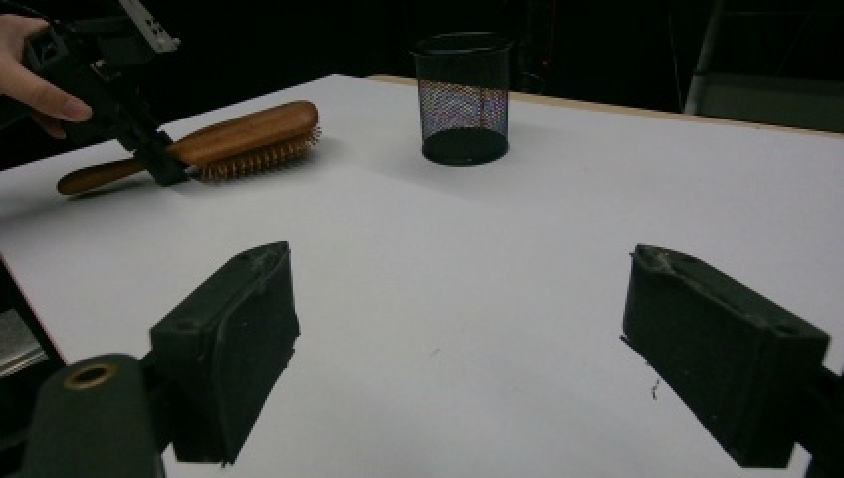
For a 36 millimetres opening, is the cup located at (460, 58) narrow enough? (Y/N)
N

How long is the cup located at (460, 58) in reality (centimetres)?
12.3 centimetres.

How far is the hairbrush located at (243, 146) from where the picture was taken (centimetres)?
Depth: 38.4 centimetres.

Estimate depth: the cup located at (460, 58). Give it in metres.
Somewhere near 0.336 metres.

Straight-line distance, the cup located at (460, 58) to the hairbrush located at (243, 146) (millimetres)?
~203 millimetres

